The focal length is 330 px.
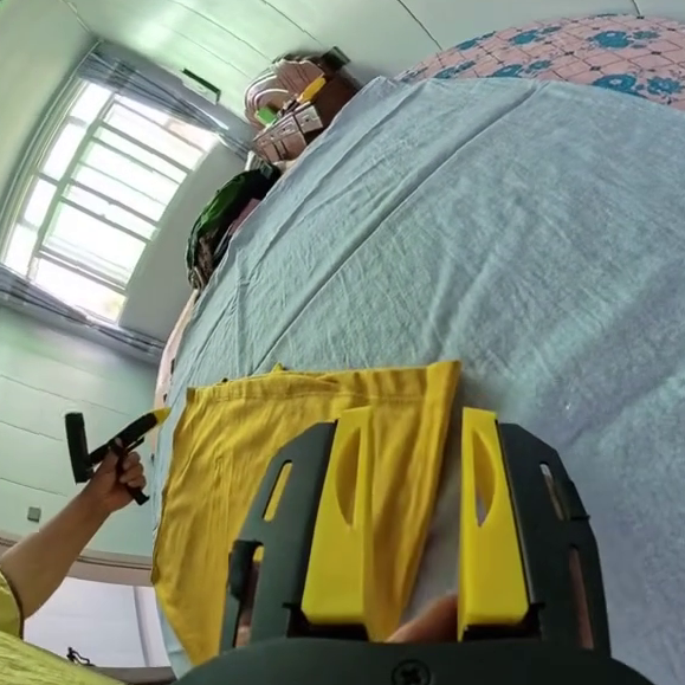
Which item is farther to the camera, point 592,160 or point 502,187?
point 502,187

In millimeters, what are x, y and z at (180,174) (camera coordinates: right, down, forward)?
(-1862, -1941, 3421)

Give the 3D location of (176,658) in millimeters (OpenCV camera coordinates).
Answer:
(-374, 561, 410)

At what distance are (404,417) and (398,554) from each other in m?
0.097

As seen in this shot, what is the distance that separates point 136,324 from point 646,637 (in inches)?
181.25

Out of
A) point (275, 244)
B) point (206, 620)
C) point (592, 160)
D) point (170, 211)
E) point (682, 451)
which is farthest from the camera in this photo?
point (170, 211)

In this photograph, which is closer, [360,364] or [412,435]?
[412,435]

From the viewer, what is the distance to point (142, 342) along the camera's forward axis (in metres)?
3.826

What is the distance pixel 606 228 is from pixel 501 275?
3.31 inches

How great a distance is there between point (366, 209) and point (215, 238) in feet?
5.598

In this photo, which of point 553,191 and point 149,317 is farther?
point 149,317

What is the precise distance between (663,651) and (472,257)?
0.291 meters

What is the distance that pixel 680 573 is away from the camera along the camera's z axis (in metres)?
0.066

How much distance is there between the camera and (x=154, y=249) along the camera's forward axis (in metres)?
3.533

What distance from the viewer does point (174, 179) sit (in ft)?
11.239

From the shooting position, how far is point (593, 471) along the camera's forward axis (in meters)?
0.123

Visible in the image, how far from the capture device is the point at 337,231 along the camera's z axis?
47.6cm

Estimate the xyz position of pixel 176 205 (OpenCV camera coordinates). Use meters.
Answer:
(-1.861, -1.576, 3.449)

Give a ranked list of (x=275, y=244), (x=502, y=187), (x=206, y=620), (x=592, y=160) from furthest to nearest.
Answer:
(x=275, y=244) > (x=206, y=620) > (x=502, y=187) > (x=592, y=160)

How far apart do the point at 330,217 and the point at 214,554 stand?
521 millimetres

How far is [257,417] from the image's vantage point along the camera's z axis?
40.0 centimetres

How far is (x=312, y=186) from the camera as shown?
0.675m

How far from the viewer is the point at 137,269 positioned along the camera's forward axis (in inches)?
139.72
